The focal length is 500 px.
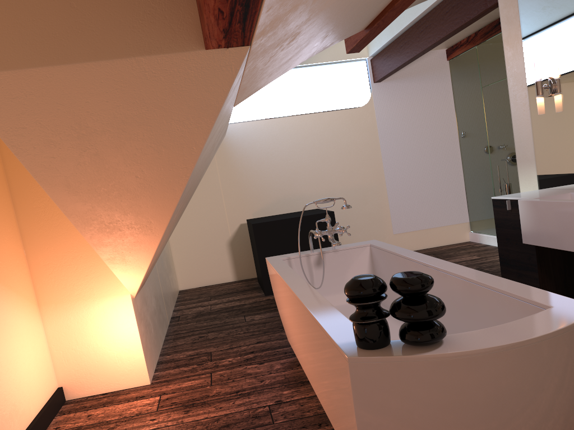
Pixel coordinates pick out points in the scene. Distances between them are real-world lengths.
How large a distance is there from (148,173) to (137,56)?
0.60 metres

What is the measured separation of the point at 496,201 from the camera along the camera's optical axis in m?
3.35

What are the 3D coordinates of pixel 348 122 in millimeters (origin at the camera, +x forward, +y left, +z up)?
(6261, -774, 1413)

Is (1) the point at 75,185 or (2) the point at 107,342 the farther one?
(2) the point at 107,342

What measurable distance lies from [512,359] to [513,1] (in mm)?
2994

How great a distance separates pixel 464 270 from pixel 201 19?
1.56 metres

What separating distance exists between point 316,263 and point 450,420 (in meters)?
1.98

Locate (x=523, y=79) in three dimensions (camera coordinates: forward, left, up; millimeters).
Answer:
(3432, -1637, 1073)

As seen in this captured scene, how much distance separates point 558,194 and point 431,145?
358 centimetres

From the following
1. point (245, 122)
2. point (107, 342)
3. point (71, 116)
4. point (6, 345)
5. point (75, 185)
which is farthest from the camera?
point (245, 122)

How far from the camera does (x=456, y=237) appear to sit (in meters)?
6.62

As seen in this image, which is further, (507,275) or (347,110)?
(347,110)

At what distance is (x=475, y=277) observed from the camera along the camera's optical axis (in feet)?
6.78

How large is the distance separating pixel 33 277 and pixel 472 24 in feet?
16.4

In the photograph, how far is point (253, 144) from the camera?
6.10m

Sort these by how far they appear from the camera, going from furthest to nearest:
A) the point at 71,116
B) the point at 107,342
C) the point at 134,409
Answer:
the point at 107,342, the point at 134,409, the point at 71,116

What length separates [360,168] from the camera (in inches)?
249

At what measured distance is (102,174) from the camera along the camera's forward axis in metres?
1.84

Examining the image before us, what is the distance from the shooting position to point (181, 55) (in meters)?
1.39

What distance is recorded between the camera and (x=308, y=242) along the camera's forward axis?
517cm

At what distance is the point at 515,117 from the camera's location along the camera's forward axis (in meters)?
3.59

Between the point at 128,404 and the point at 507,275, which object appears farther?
the point at 507,275

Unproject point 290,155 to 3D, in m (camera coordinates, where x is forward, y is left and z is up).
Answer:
(6.18, -0.04, 0.99)
